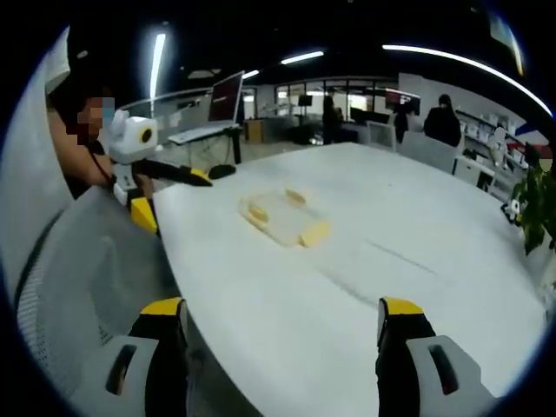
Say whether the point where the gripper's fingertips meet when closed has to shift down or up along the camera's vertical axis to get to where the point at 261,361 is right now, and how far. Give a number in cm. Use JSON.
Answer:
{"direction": "down", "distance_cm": 9.1}

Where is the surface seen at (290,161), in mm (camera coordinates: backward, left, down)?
(-713, -41, -208)

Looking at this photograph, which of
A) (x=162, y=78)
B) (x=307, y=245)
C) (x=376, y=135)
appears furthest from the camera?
(x=162, y=78)

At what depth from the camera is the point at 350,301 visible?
19.5 cm

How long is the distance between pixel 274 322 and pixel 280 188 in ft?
1.156

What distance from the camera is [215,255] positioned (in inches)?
10.69

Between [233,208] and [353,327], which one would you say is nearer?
[353,327]

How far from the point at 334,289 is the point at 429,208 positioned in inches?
15.16

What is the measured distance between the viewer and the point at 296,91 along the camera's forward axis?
4648mm

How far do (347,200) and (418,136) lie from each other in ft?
4.056

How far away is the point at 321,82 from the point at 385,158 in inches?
194.06

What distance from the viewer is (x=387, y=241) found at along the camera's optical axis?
0.284m

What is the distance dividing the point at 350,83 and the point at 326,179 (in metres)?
5.110

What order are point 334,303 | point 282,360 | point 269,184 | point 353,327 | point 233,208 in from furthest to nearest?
point 269,184, point 233,208, point 334,303, point 353,327, point 282,360

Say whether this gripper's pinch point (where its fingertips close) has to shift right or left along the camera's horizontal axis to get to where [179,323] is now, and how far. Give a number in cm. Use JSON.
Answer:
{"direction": "left", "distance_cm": 6.2}

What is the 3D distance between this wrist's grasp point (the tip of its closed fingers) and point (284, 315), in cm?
8.3

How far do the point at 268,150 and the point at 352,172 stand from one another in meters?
3.879

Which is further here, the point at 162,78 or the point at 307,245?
the point at 162,78

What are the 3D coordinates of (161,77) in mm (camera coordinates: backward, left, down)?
(-3386, 3474, -3953)

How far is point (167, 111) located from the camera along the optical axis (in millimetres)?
4026

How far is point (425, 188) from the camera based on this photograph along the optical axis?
483mm

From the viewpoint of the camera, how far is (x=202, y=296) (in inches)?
8.05

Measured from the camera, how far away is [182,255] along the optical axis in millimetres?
268

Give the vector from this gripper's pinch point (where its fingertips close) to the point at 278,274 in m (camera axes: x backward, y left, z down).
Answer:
(-0.111, 0.014, 0.028)

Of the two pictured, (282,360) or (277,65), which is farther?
(277,65)

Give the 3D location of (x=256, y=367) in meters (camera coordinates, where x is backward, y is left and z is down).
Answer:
(-0.131, 0.023, 0.149)

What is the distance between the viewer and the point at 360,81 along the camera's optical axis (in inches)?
143.34
